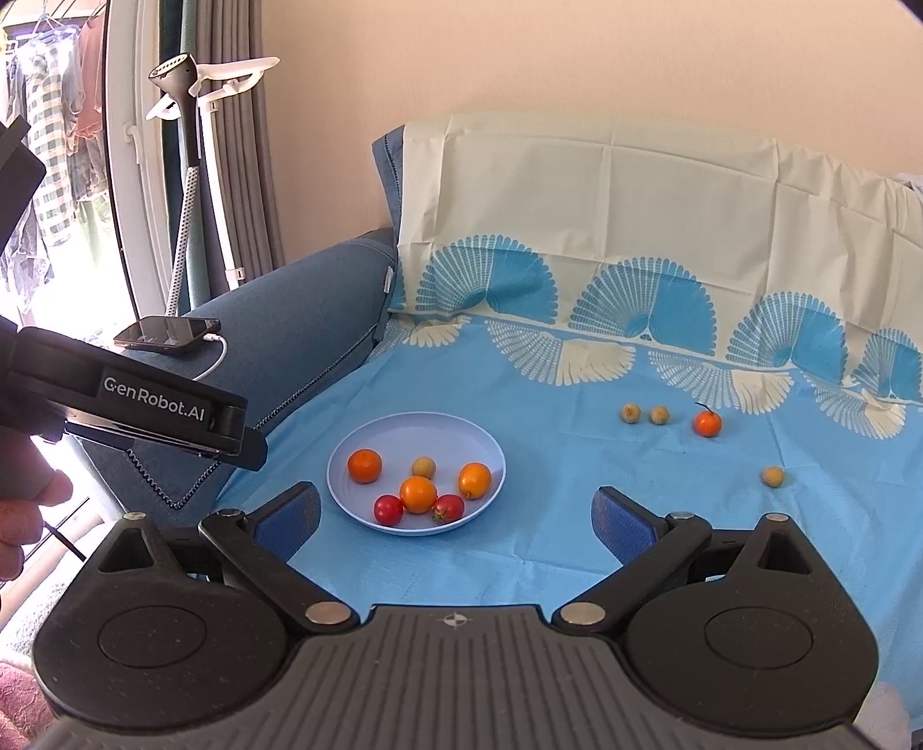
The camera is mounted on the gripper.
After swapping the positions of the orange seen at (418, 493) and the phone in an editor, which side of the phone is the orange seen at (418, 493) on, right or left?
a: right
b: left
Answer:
b
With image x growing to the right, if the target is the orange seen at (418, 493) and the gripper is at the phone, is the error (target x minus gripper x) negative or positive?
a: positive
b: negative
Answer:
a
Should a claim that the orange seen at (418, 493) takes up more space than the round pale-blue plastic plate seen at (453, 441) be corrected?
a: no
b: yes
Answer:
b
